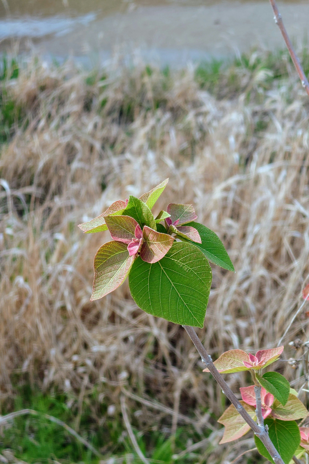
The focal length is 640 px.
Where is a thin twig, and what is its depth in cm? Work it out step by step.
Location: (259, 405)
Edges: (256, 385), (261, 426)
Size in pixels = √((261 − 256)² + (426 − 385)²) = 41 px
Physical size ≈ 2.9 cm
Distance from the camera = focal length × physical size ÷ size in pixels = 640 × 2.9 ÷ 41 = 45.3 cm
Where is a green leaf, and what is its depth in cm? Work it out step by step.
Location: (173, 286)
Edges: (129, 281), (209, 288)
Size in pixels = √((209 − 129)² + (288 − 281)²) = 80 px
Physical size ≈ 5.2 cm
Distance from the camera = focal length × physical size ÷ size in pixels = 640 × 5.2 ÷ 80 = 41.6 cm
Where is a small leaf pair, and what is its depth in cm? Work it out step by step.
Location: (245, 360)
Edges: (204, 369), (280, 353)
Size in pixels = √((280 − 204)² + (369 − 353)²) = 78 px
Physical size ≈ 5.7 cm
Distance from the camera = focal length × physical size ÷ size in pixels = 640 × 5.7 ÷ 78 = 46.8 cm
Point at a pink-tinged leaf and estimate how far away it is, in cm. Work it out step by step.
Location: (110, 268)
Edges: (97, 299), (121, 242)
Size in pixels = √((121 − 97)² + (299 − 242)²) = 62 px
Physical size ≈ 4.0 cm
Distance from the camera = focal length × physical size ÷ size in pixels = 640 × 4.0 ÷ 62 = 41.3 cm
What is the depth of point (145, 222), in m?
0.43
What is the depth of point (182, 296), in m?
0.41
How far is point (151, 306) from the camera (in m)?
0.40
